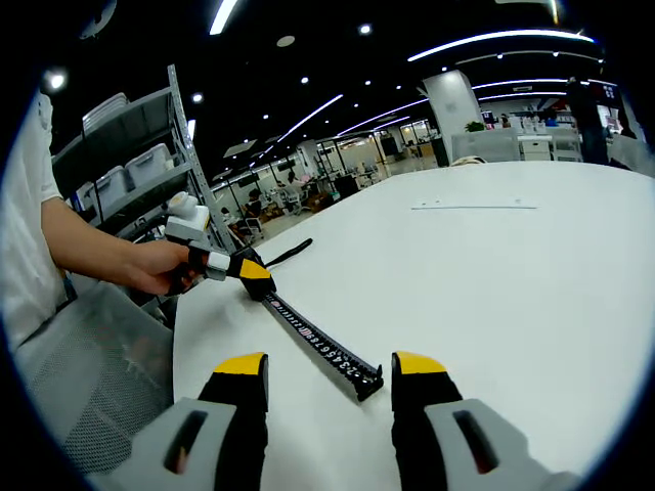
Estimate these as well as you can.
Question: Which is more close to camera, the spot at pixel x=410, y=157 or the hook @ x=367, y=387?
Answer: That would be the hook @ x=367, y=387.

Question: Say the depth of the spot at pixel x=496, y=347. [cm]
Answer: Approximately 12 cm.

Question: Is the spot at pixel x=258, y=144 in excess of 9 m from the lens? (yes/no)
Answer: No

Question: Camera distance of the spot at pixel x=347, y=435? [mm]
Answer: The depth is 108 mm.

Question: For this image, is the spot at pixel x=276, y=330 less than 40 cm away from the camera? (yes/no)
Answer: Yes

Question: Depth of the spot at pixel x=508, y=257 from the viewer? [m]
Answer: Around 0.20 m.

